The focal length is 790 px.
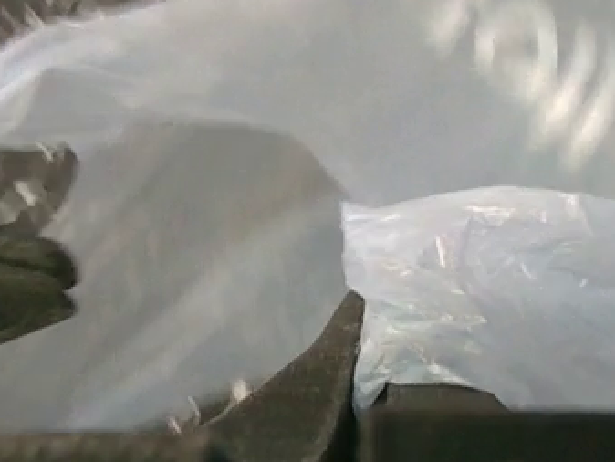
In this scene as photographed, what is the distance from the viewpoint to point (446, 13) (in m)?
0.400

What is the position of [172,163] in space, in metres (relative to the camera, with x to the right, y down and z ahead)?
(-0.080, -0.042, 0.499)

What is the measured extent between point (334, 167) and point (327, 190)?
25 millimetres

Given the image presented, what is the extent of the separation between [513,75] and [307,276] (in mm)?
158

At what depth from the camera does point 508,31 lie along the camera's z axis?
0.382m

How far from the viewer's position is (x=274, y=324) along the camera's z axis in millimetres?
451

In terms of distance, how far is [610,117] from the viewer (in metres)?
0.349

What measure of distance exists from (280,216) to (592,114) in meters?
0.186

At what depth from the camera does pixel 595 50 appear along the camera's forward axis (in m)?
0.359

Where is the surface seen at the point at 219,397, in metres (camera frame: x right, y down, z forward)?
(-0.047, 0.094, 0.462)

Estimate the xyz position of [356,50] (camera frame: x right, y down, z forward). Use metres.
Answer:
(0.027, -0.096, 0.418)

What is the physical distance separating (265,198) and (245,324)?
0.238 feet

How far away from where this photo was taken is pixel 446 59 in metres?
0.397

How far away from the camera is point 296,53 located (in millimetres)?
427

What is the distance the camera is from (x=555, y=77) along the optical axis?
367 millimetres

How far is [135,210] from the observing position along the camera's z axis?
1.665ft

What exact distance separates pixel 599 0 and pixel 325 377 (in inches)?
12.69
